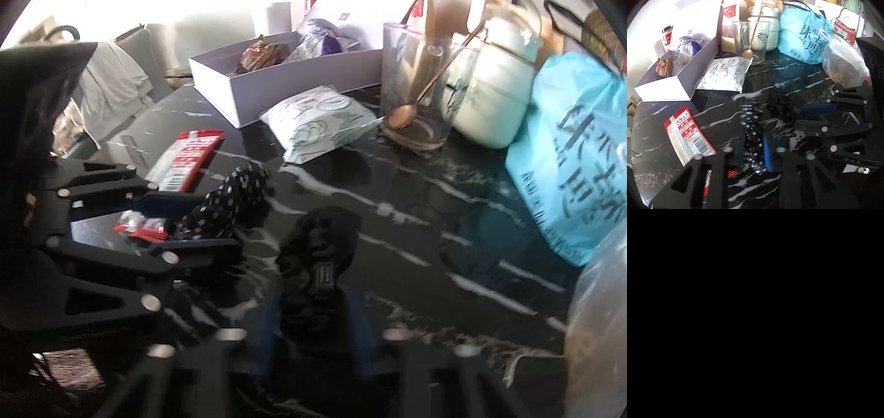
The 3D distance between the blue bag near column 802, row 40 and the black scrunchie near column 779, row 104 comes to 8 in.
The 3D distance between the spoon near column 748, row 54 and point column 741, row 106 comes to 5 in.
The 3D distance between the white pouch near column 724, row 74 and point column 706, row 42 comes to 9 in.
The 3D distance between point column 705, row 128 and point column 692, row 100 comes to 3 in.
The 3D distance between point column 673, row 121 and point column 785, row 101 comes to 7 in.
Between the blue bag near column 802, row 40 and the white pouch near column 724, row 74, the lens is nearest to the white pouch.
The spoon near column 748, row 54 appears at a camera distance of 8 in.
